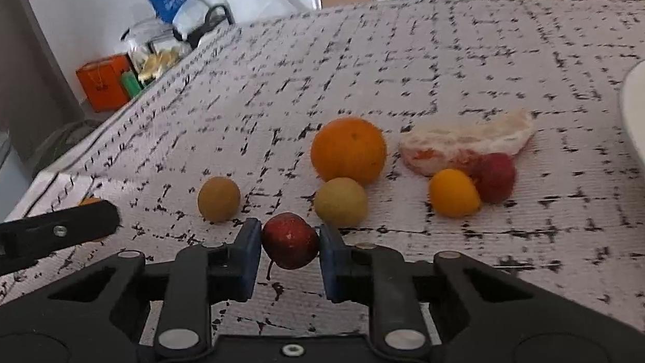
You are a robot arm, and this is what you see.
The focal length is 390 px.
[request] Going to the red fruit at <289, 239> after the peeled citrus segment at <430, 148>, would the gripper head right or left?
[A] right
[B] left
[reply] B
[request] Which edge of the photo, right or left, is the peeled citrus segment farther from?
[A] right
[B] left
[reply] B
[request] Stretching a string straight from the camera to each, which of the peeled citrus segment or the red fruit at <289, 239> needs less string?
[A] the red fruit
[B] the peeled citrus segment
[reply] A
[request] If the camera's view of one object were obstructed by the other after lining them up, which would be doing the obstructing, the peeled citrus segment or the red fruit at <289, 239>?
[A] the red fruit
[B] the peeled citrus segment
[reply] A
